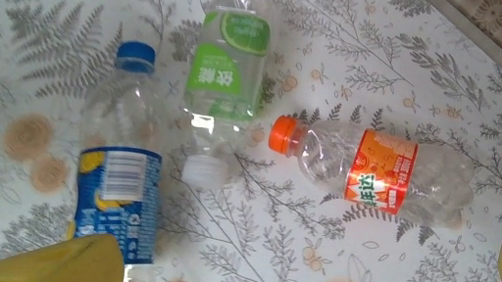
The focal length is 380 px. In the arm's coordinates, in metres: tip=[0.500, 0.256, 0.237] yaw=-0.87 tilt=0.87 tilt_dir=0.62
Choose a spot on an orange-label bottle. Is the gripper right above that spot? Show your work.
Orange-label bottle: pixel (382, 168)
Going straight down, the gripper lands at: (283, 270)
Gap right in the picture ≈ 0.068 m
Gap up in the picture ≈ 0.065 m
Picture right, in the arm's axes = (cos(yaw), sin(yaw)) = (cos(-0.87), sin(-0.87)) = (0.645, -0.764)
Picture up, in the arm's axes = (-sin(yaw), cos(yaw)) = (0.764, 0.645)
Move = gap right * picture right + gap up * picture up = 0.068 * (0.645, -0.764) + 0.065 * (0.764, 0.645) = (0.094, -0.010) m
New position = tip + move = (0.500, 0.256) + (0.094, -0.010) = (0.594, 0.246) m
Length of the move = sqrt(0.094^2 + (-0.010)^2) = 0.095 m
Lined up (within 0.02 m)? 0.095 >= 0.02, so no
